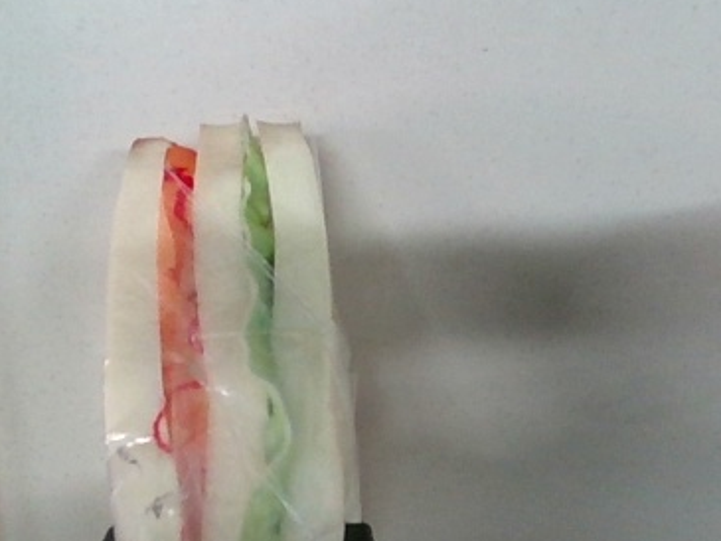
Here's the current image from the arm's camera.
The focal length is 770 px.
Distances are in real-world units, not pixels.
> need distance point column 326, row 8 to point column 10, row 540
18.3 centimetres
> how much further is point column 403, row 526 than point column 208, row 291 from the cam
6.9 centimetres
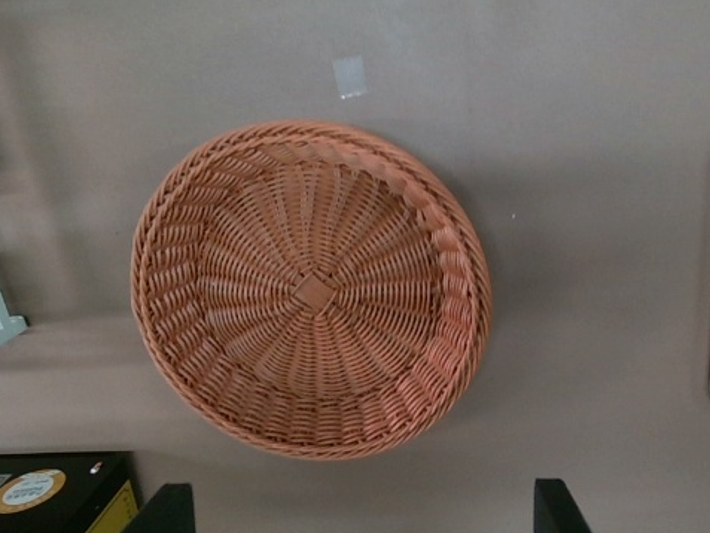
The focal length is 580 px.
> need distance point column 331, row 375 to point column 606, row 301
25.7 centimetres
